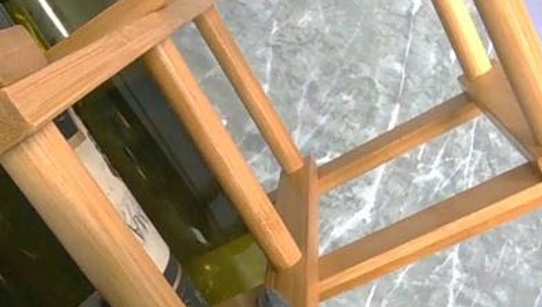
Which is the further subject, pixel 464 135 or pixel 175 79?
pixel 464 135

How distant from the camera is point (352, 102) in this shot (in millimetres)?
479

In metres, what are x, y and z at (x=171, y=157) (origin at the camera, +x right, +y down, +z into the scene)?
(-0.035, 0.002, 0.207)

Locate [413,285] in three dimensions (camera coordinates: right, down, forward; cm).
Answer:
(11.8, 11.1, 50.0)

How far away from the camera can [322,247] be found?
44.9cm

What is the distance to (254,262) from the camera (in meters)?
0.22

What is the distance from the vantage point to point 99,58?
132 mm

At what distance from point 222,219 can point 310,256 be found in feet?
0.11

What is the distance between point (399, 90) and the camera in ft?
1.68

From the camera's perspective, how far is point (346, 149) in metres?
0.47

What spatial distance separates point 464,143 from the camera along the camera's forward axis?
1.813ft

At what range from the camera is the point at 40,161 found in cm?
10.9

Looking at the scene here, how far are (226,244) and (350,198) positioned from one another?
267 millimetres

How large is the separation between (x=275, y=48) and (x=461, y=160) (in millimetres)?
214

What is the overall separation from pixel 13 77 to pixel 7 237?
1.93 inches

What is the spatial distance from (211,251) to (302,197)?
0.05 meters

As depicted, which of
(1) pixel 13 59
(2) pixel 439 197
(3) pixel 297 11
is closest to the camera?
(1) pixel 13 59

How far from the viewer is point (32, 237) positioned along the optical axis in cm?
14.0

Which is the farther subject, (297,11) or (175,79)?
(297,11)

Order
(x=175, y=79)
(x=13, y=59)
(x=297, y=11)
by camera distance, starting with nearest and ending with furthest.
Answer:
1. (x=13, y=59)
2. (x=175, y=79)
3. (x=297, y=11)

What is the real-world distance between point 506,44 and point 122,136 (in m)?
0.12

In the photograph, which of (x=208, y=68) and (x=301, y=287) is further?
(x=208, y=68)

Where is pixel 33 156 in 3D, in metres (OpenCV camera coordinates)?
(-0.044, 0.000, 0.109)
